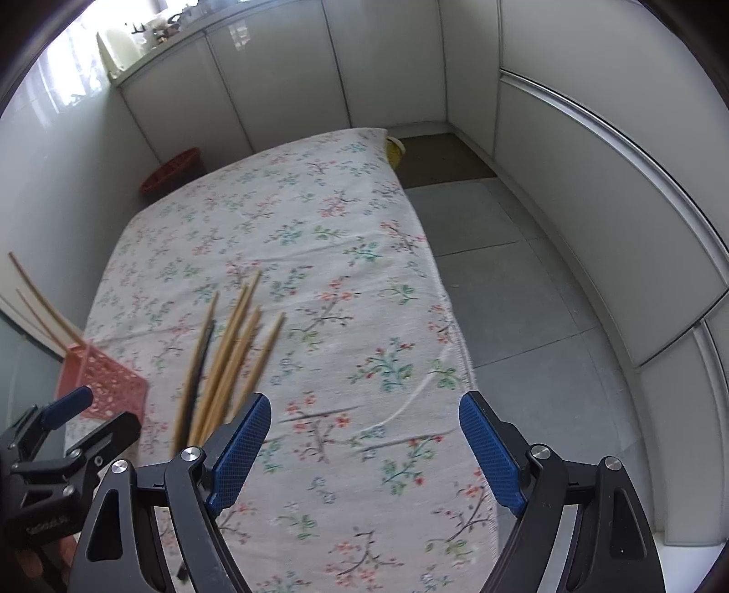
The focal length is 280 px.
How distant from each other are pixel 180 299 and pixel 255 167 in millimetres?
290

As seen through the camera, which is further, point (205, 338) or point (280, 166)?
point (280, 166)

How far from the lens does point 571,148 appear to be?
1.256 ft

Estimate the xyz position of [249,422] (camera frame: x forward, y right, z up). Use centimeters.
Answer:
(9.1, -4.2, -3.7)

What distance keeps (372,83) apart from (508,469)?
3.743 ft

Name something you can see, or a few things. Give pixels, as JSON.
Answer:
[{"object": "red bin", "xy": [171, 171]}, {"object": "pink basket", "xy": [103, 383]}]

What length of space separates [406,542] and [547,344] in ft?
1.722

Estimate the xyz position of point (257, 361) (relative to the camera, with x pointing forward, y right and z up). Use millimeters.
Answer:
(241, -99, -38)

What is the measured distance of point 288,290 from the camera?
28.3cm

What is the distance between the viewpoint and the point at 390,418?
201mm

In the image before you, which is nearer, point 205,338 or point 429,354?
point 429,354

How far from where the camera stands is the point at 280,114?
79.8 cm

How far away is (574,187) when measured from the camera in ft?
1.410

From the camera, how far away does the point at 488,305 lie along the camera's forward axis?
0.584m

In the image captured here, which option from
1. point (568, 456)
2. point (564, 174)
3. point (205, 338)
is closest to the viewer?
point (205, 338)

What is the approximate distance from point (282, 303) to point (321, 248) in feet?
0.255

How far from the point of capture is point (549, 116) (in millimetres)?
395

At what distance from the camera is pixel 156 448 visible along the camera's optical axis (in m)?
0.212
